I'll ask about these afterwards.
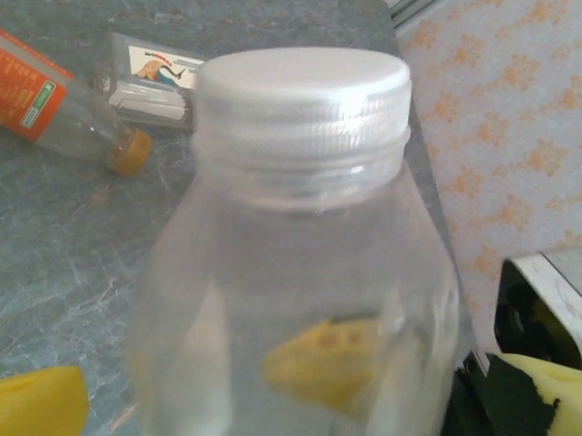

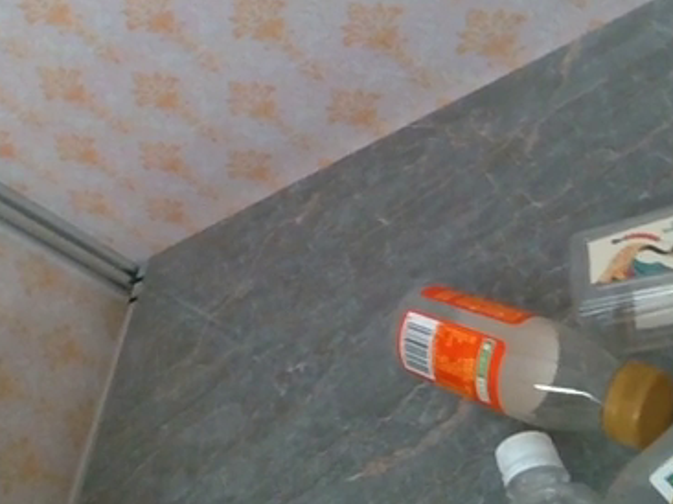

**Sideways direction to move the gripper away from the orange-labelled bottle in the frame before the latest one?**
Right

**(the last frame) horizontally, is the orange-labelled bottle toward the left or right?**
Right

